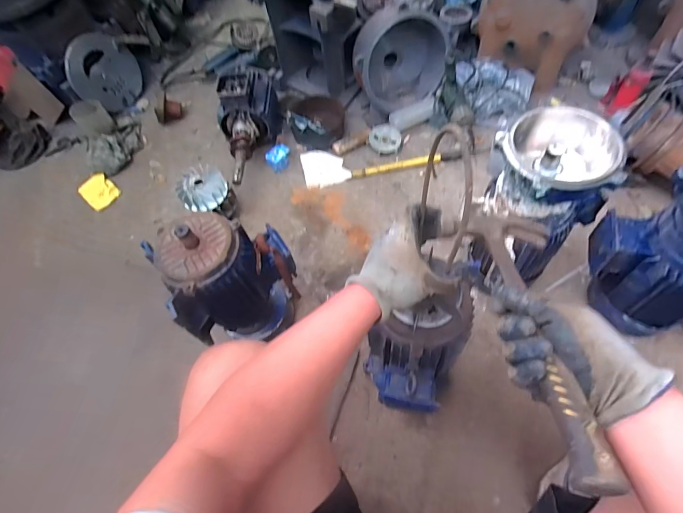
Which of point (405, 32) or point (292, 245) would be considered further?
point (405, 32)

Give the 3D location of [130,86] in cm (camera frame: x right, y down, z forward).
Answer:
(-79.9, -64.2, 145.4)

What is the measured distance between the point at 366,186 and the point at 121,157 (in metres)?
0.824

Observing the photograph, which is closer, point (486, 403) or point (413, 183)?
point (486, 403)

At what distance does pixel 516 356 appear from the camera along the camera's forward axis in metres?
0.358

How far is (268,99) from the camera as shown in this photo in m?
1.279

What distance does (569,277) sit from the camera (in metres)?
0.979

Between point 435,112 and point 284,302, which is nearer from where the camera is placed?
point 284,302

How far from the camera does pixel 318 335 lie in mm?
423

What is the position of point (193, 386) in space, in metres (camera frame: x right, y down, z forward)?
(-0.174, 0.152, 0.451)

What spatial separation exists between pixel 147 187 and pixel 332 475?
1131mm

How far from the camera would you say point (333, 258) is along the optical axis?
3.660ft

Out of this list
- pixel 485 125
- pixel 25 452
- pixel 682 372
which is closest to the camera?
pixel 682 372

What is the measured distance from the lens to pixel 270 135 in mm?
1284

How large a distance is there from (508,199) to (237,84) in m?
0.883

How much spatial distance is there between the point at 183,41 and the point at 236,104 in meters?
0.688

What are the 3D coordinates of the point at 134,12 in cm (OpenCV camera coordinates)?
(-80.6, -94.9, 149.5)

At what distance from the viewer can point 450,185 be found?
3.947 ft

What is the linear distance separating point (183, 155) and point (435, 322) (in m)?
1.109

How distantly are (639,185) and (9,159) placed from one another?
2002 millimetres

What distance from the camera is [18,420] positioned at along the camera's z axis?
1.052 m

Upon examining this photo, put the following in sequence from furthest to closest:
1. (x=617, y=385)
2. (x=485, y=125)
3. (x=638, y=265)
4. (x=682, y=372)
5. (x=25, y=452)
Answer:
(x=485, y=125), (x=25, y=452), (x=682, y=372), (x=638, y=265), (x=617, y=385)

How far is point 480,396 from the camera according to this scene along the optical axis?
2.948 ft
